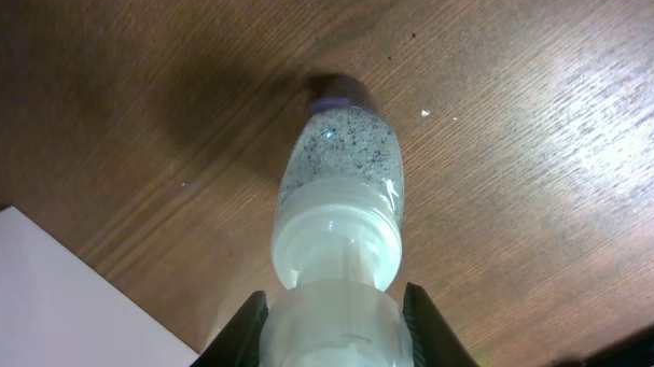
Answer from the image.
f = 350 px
- Depth-wise, how much farther is the surface at x=169, y=353 than the surface at x=197, y=149?
a: 1.2 centimeters
b: 10.5 centimeters
c: 2.5 centimeters
d: 5.1 centimeters
- d
- How far away from the viewer does the surface at x=19, y=337 sit?
a: 20.4 centimeters
b: 43.5 centimeters
- a
- Along the viewing direction, how far away is the surface at x=321, y=54?
a: 20.4 centimeters
b: 30.8 centimeters
- a
- What distance is the surface at x=497, y=149 from the camera at?
a: 22.3 centimeters
b: 10.3 centimeters
- a
- please estimate depth for the surface at x=358, y=346
a: 9.7 centimeters
b: 6.9 centimeters
- b
- How far away from the viewer does the surface at x=614, y=127 sit?
a: 38.2 centimeters
b: 21.6 centimeters
- b
- I'd like to know the distance between the surface at x=169, y=353 and the surface at x=197, y=149.
a: 10.2 centimeters
b: 17.4 centimeters
- b
- what is distance between the surface at x=19, y=337 and the surface at x=358, y=346
a: 36.5 centimeters
b: 24.2 centimeters
- b
